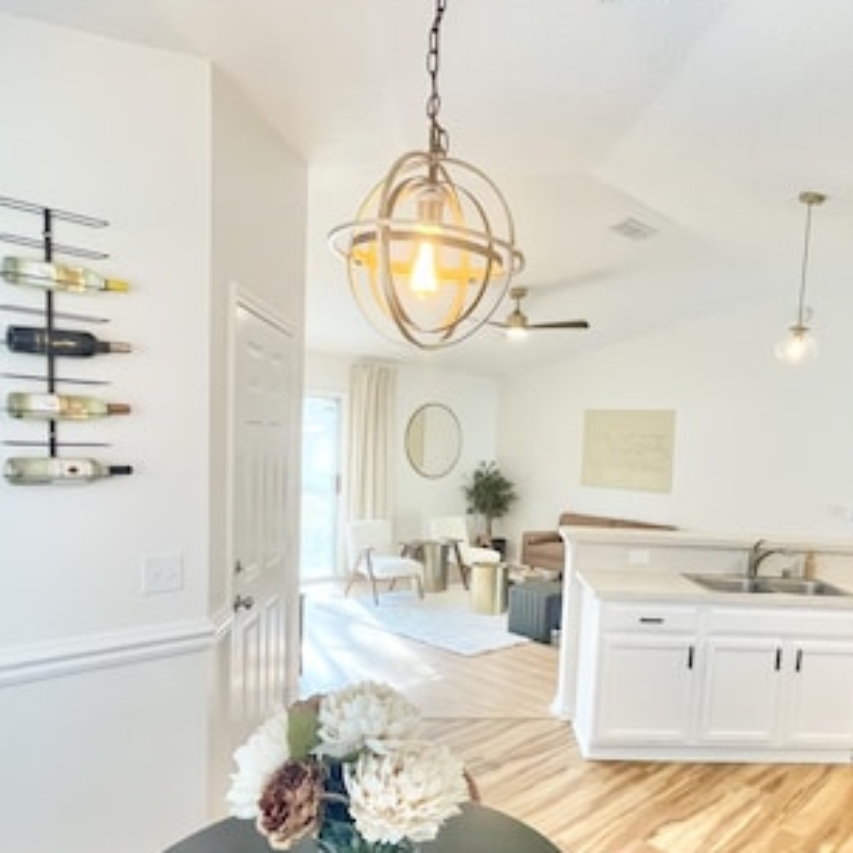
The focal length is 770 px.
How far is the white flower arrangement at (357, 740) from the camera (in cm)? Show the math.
Opposite edges: (227, 800), (474, 794)
Actual size ≈ 36.5 cm
Size in the image = √((474 - 227)² + (800 - 794)²) = 247 px
Distance from the camera = focal length · actual size / size in the image = 770 · 36.5 / 247 = 113.8 cm
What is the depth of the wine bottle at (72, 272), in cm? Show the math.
Opposite edges: (0, 269), (129, 285)
Actual size ≈ 33.9 cm
Size in the image = √((129 - 0)² + (285 - 269)²) = 130 px
Distance from the camera = focal length · actual size / size in the image = 770 · 33.9 / 130 = 200.8 cm
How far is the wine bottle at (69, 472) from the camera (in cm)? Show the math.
Opposite edges: (4, 470), (134, 470)
Actual size ≈ 34.4 cm
Size in the image = 134 - 4 = 130 px
Distance from the camera = focal length · actual size / size in the image = 770 · 34.4 / 130 = 203.8 cm
